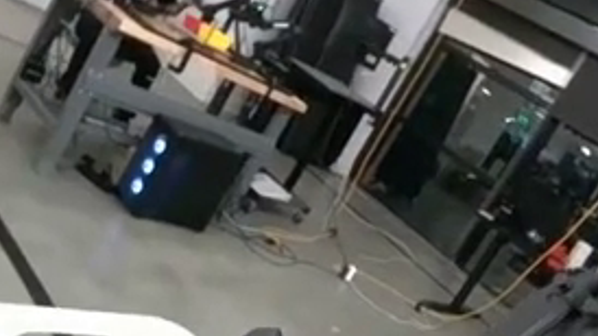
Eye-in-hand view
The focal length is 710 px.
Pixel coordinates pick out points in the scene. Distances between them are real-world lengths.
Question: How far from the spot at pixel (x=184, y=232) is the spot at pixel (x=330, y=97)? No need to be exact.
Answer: Best guess: 1.50 m.

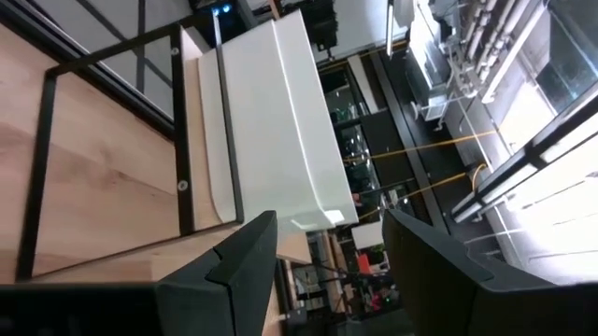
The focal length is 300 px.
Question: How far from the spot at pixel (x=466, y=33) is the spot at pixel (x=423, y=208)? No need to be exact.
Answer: Best guess: 2.57 m.

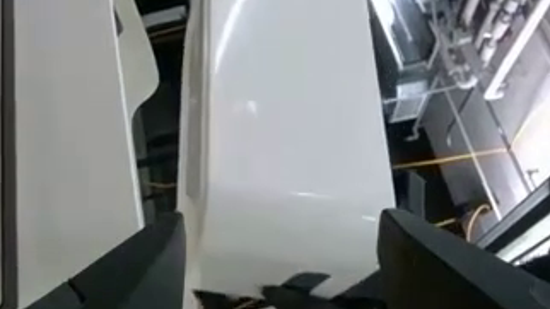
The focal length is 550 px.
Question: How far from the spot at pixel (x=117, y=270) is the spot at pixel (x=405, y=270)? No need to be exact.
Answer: Best guess: 0.05 m.

